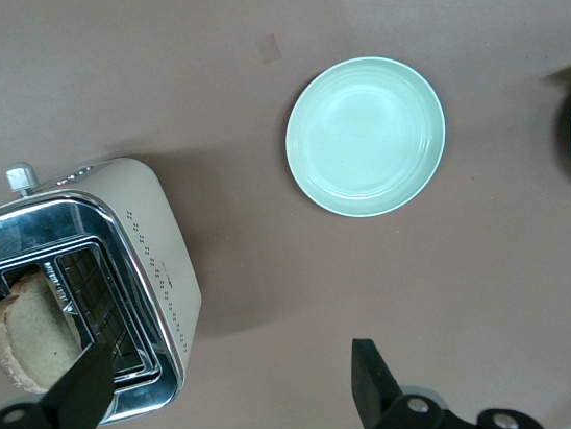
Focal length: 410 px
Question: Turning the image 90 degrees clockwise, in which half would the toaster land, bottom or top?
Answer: top

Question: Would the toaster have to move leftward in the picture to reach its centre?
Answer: no

